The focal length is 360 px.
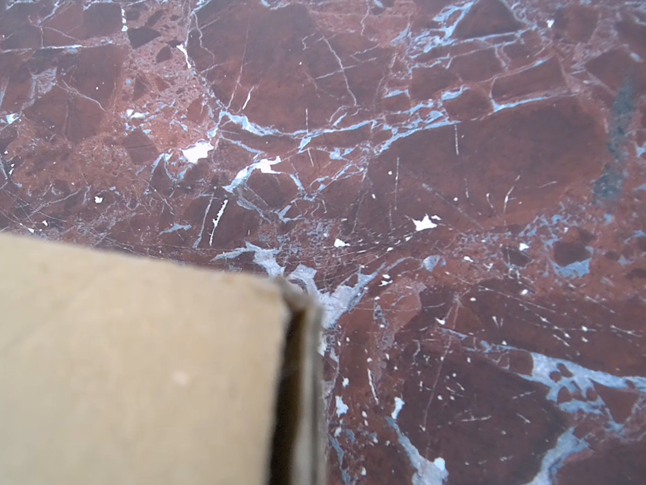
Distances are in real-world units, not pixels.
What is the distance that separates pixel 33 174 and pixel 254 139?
173 millimetres

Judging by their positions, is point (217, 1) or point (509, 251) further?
point (217, 1)

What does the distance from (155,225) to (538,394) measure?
23.3 cm

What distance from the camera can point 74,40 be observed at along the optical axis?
29.5 cm

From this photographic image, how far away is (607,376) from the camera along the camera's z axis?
20.5 cm

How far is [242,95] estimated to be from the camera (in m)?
0.270

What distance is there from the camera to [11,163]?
245 millimetres

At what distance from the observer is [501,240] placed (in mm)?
231

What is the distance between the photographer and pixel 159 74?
279mm

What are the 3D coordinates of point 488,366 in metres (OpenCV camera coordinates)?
(0.081, 0.061, 0.203)

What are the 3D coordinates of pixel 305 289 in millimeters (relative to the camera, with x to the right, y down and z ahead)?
(-12, 27, 214)

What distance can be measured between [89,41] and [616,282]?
40.6 centimetres

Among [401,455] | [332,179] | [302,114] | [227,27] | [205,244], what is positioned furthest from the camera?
[227,27]

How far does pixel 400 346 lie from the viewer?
0.671ft

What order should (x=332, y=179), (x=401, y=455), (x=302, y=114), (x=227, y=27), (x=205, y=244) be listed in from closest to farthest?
(x=401, y=455) < (x=205, y=244) < (x=332, y=179) < (x=302, y=114) < (x=227, y=27)

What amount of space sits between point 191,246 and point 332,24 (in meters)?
0.195

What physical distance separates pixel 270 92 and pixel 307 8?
0.081 meters

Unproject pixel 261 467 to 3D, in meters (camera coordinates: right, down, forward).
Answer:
(-0.014, 0.046, 0.074)

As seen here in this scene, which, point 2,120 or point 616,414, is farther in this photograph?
point 2,120

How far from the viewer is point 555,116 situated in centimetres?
26.4

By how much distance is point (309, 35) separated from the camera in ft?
0.959
